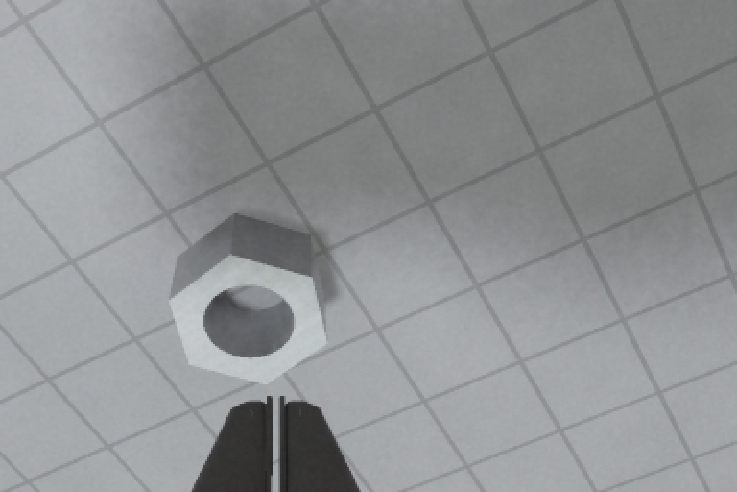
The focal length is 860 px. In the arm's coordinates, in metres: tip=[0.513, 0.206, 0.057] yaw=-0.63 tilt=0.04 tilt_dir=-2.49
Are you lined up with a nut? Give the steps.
Nut: pixel (248, 331)
Spot straight below the gripper: (279, 167)
Error right in the image ≈ -0.005 m
Error up in the image ≈ -0.032 m
Image right, in the arm's axes = (cos(yaw), sin(yaw)) = (cos(-0.63), sin(-0.63)) = (0.808, -0.589)
Image up, in the arm's axes = (-sin(yaw), cos(yaw)) = (0.589, 0.808)
Move = error right × image right + error up × image up = -0.005 × (0.808, -0.589) + (-0.032) × (0.589, 0.808) = (-0.023, -0.023) m
New position = tip + move = (0.513, 0.206) + (-0.023, -0.023) = (0.490, 0.183) m
Distance to move = √((-0.023)² + (-0.023)²) = 0.033 m
Lined up (within 0.02 m)? 0.033 ≥ 0.02, so no
